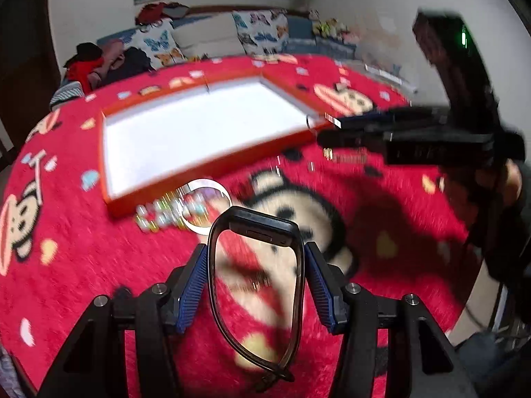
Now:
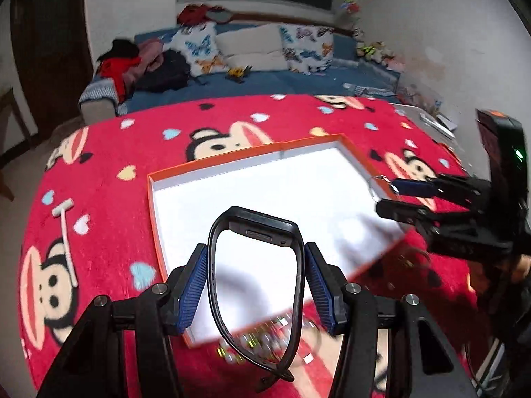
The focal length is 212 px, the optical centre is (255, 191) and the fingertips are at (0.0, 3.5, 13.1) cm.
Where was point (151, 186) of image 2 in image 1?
[102, 119]
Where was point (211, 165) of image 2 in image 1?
[148, 100]
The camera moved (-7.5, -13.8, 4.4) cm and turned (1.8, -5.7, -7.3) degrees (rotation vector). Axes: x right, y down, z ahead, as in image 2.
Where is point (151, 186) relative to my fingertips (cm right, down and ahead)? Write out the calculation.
In image 1: (102, 119)
Lens distortion: too large to triangulate
Depth by eye ≈ 26.5 cm
Right of the camera ≈ -14.3 cm
Down from the camera ≈ -0.6 cm
Offset = (right, down, depth) − fingertips = (-14.3, -0.6, 26.5) − (0.0, 3.5, 13.1) = (-14.3, -4.1, 13.4) cm
Between the fingers? no
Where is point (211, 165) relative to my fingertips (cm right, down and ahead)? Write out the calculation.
In image 1: (148, 100)
Lens distortion: too large to triangulate
Depth by eye ≈ 31.0 cm
Right of the camera ≈ -6.7 cm
Down from the camera ≈ -3.9 cm
Offset = (right, down, depth) − fingertips = (-6.7, -3.9, 31.0) − (0.0, 3.5, 13.1) = (-6.7, -7.4, 17.9) cm
Between the fingers? no
